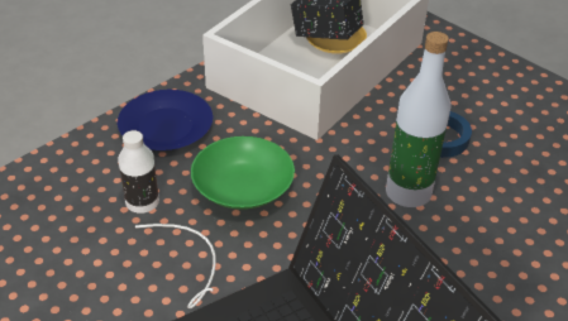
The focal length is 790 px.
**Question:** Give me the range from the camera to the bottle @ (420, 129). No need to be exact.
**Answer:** It's about 4 ft away.

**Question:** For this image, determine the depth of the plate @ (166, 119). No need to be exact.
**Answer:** Close to 5 ft.

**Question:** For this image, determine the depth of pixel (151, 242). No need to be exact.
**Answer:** 4 ft or so.

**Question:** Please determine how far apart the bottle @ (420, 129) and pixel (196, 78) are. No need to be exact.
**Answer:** I'd say 2 ft.

